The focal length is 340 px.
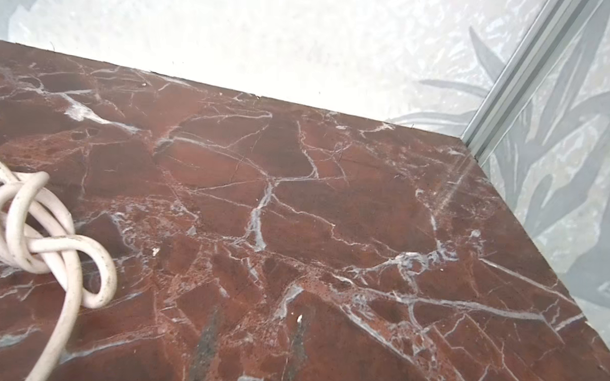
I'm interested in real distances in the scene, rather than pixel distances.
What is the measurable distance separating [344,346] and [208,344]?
0.270 ft

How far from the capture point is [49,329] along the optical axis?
0.163 metres

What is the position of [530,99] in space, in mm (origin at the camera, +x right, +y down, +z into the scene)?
(275, -102, 453)

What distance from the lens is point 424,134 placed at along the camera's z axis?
460 mm

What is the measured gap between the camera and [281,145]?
35.0cm

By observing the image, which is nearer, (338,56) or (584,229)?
(584,229)

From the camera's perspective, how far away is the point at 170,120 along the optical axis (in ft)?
1.081

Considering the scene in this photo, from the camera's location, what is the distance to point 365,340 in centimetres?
21.3

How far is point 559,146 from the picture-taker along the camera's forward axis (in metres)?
0.404

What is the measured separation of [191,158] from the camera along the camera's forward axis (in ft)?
0.970

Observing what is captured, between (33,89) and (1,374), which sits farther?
(33,89)

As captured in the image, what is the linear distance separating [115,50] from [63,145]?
0.613 ft

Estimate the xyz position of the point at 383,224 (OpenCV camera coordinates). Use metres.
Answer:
(0.067, 0.030, 0.304)

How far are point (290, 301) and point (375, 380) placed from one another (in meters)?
0.067

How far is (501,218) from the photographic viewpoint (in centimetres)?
36.4

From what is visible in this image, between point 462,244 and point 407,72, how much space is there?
23.9 cm

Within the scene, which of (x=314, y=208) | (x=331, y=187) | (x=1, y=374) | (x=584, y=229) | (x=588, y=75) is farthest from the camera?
(x=588, y=75)
